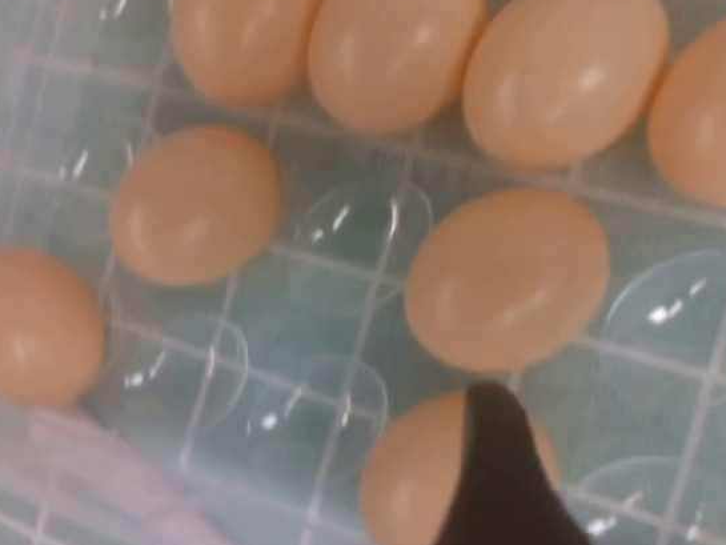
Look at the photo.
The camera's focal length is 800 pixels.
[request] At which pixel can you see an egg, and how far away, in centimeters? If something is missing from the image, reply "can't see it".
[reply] x=414, y=491, 20 centimetres
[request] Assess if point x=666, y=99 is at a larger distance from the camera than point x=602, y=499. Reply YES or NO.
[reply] NO
